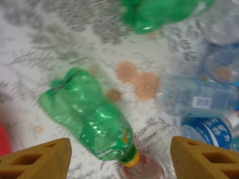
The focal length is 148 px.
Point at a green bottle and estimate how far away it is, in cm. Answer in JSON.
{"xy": [89, 120], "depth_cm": 14.8}
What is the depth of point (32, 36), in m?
0.165
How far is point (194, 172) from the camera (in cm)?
6.6
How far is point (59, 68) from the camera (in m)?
0.182
